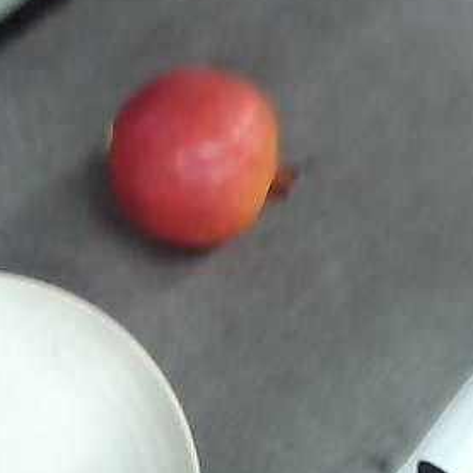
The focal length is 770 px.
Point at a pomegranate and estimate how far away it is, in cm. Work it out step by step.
Pixel: (192, 149)
Edge pixels: (128, 218), (260, 92)
Apparent span = √((260 − 128)² + (218 − 92)²) = 182 px
Real span ≈ 8.3 cm
Distance = focal length × real span / apparent span = 770 × 8.3 / 182 = 35.1 cm
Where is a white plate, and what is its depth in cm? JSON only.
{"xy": [24, 431], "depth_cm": 34.2}
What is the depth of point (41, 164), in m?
0.410
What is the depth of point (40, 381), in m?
0.352
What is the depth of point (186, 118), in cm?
34.0
